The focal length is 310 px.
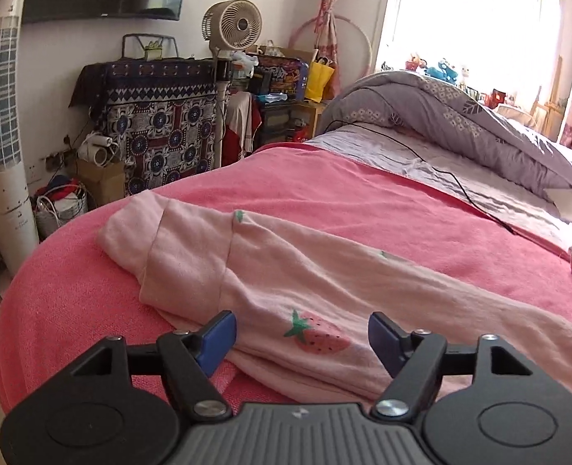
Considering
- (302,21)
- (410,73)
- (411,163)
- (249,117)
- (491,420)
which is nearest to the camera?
(491,420)

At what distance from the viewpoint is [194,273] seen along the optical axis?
0.175 m

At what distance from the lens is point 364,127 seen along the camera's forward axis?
91.3cm

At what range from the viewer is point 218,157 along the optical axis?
1.591 meters

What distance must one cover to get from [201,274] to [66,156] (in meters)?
1.305

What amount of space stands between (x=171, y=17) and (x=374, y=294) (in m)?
1.583

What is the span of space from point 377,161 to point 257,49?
1801 mm

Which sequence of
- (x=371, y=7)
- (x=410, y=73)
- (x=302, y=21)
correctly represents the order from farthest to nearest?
1. (x=302, y=21)
2. (x=371, y=7)
3. (x=410, y=73)

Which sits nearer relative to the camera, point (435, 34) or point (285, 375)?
point (285, 375)

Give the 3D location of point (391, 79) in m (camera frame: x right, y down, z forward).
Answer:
(0.372, -0.559, 0.980)

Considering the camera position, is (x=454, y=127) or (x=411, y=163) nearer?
(x=411, y=163)

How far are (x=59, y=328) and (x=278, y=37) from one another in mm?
2653

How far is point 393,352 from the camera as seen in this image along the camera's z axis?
107 mm

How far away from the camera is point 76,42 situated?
86.2cm

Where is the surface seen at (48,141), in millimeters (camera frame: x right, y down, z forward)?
(-985, -380, 958)

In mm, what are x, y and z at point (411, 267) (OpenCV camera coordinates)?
(97, 27, 225)

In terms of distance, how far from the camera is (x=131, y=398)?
5.8cm

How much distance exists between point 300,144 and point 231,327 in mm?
461

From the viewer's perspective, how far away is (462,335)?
0.179 meters

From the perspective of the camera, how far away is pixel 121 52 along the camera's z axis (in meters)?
1.088

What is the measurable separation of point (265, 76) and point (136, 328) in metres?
1.811

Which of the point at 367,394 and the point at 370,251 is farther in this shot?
the point at 370,251

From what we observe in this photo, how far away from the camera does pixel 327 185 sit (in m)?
0.419
